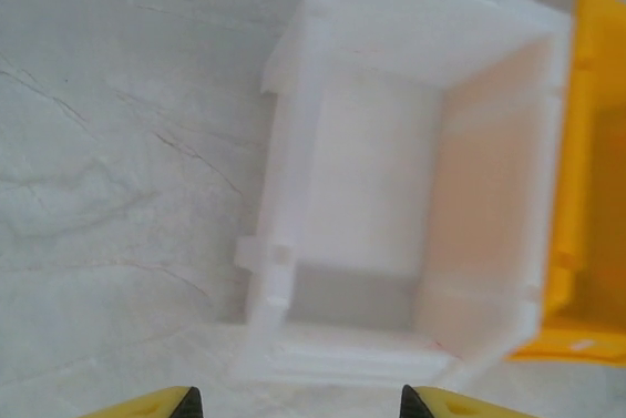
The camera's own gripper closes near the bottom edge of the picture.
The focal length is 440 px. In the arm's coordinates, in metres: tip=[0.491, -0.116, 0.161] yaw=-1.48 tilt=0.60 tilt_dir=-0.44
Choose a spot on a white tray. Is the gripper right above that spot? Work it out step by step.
White tray: pixel (283, 200)
Where the gripper would land: (213, 329)
Gap right in the image ≈ 0.013 m
Gap up in the image ≈ 0.055 m
Image right, in the arm's axes = (cos(yaw), sin(yaw)) = (cos(-1.48), sin(-1.48)) = (0.091, -0.996)
Image up, in the arm's axes = (-sin(yaw), cos(yaw)) = (0.996, 0.091)
Move = gap right * image right + gap up * image up = 0.013 * (0.091, -0.996) + 0.055 * (0.996, 0.091) = (0.056, -0.008) m
New position = tip + move = (0.491, -0.116) + (0.056, -0.008) = (0.547, -0.124) m
Length of the move = sqrt(0.056^2 + (-0.008)^2) = 0.057 m
Lined up (within 0.02 m)? 0.057 >= 0.02, so no
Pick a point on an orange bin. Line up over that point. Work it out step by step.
Orange bin: pixel (604, 177)
Where the gripper would land: (213, 329)
Gap right in the image ≈ 0.254 m
Gap up in the image ≈ 0.089 m
Image right, in the arm's axes = (cos(yaw), sin(yaw)) = (cos(-1.48), sin(-1.48)) = (0.091, -0.996)
Image up, in the arm's axes = (-sin(yaw), cos(yaw)) = (0.996, 0.091)
Move = gap right * image right + gap up * image up = 0.254 * (0.091, -0.996) + 0.089 * (0.996, 0.091) = (0.112, -0.245) m
New position = tip + move = (0.491, -0.116) + (0.112, -0.245) = (0.603, -0.361) m
Length of the move = sqrt(0.112^2 + (-0.245)^2) = 0.269 m
Already lined up (within 0.02 m)? 0.269 >= 0.02, so no
